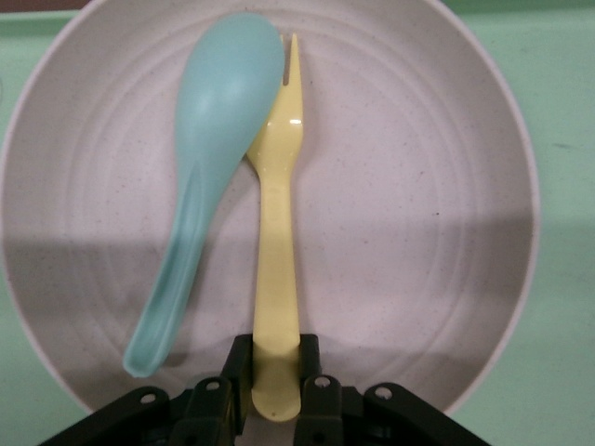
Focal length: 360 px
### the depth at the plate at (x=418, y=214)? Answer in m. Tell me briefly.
It's 0.157 m away.

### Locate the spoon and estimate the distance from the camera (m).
(x=200, y=177), 0.148 m

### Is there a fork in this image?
yes

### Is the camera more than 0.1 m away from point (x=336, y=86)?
yes

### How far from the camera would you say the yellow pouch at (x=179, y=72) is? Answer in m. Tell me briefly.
I can't spot any yellow pouch.

